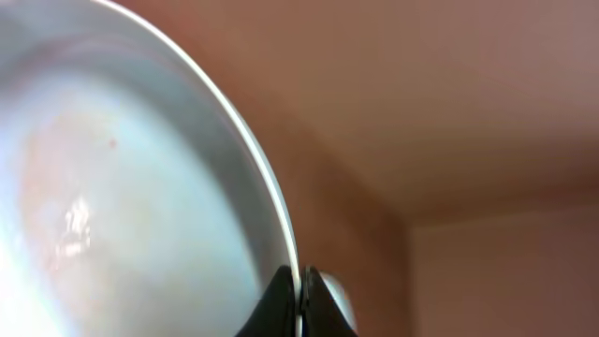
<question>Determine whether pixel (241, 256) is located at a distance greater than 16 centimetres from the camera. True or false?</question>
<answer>False.</answer>
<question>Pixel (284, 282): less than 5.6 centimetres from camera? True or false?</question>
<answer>False.</answer>
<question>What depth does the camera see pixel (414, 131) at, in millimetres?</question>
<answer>Approximately 529 millimetres.</answer>
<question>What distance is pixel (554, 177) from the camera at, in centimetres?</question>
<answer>Approximately 59.8 centimetres.</answer>
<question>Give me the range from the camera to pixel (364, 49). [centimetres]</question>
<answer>Approximately 40.6 centimetres.</answer>
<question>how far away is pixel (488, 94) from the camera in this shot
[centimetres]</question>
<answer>Approximately 44.5 centimetres.</answer>
